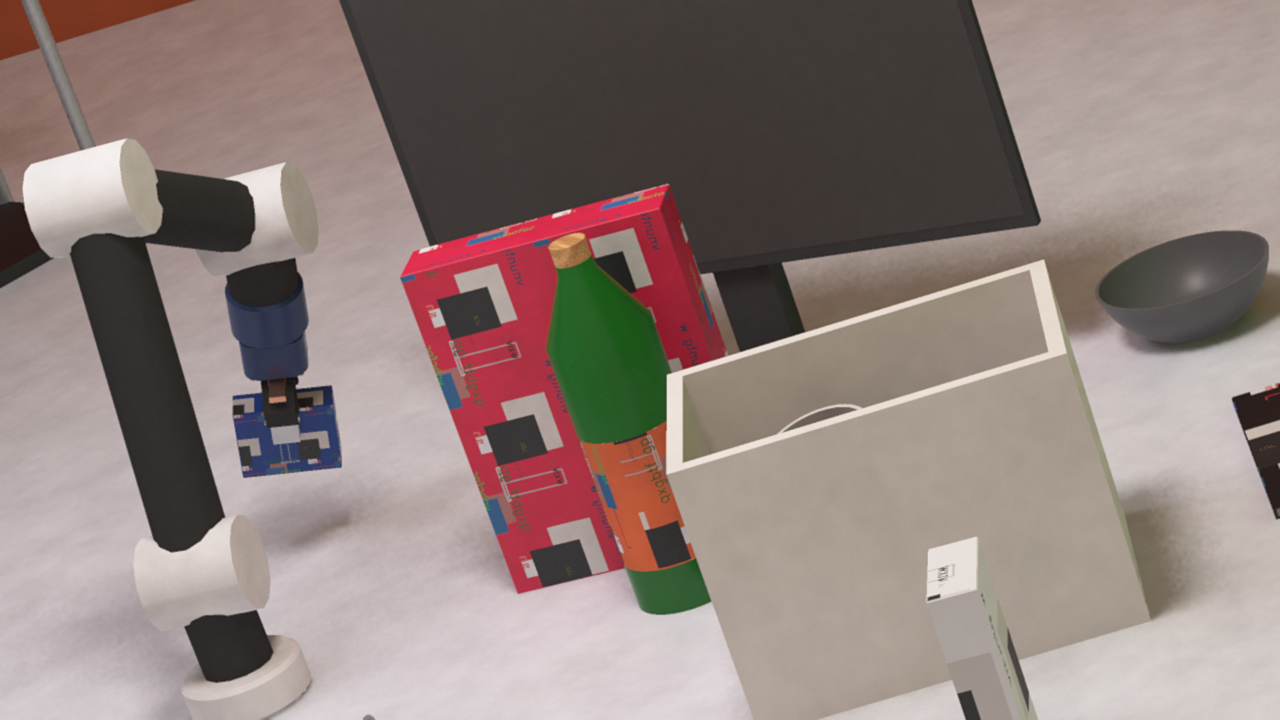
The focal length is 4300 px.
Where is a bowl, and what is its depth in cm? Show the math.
Location: (1186, 285)
Endpoints: (1109, 315), (1267, 262)
Size in the image = sqrt((1267 - 1109)^2 + (315 - 262)^2) = 167 px
Physical size: about 13.8 cm
Depth = focal length * physical size / size in the image = 4300 * 13.8 / 167 = 355.3 cm
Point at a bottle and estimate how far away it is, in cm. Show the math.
Location: (622, 424)
Endpoints: (564, 236), (697, 607)
Size in the image = sqrt((697 - 564)^2 + (607 - 236)^2) = 394 px
Physical size: about 31.9 cm
Depth = focal length * physical size / size in the image = 4300 * 31.9 / 394 = 348.1 cm
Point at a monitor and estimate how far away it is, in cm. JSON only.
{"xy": [704, 119], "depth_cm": 367.0}
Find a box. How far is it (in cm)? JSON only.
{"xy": [288, 455], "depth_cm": 377.1}
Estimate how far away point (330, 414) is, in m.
3.746
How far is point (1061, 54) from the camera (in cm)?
441.5
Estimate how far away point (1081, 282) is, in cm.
380.4
